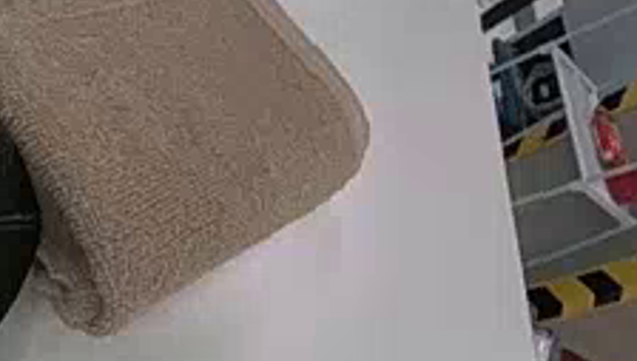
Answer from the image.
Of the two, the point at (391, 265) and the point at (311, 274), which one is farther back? My answer is the point at (391, 265).
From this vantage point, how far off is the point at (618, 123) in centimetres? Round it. Its depth is about 222 cm.
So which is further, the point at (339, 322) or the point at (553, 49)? The point at (553, 49), it's more distant.
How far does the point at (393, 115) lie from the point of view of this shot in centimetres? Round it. Looks like 43 cm.
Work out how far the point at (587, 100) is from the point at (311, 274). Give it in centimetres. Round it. It's about 201 cm.
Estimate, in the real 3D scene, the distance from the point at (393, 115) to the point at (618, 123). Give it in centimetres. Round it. The distance is about 204 cm.
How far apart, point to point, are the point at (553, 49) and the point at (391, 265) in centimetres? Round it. They're about 189 cm apart.
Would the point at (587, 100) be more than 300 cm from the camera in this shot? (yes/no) No
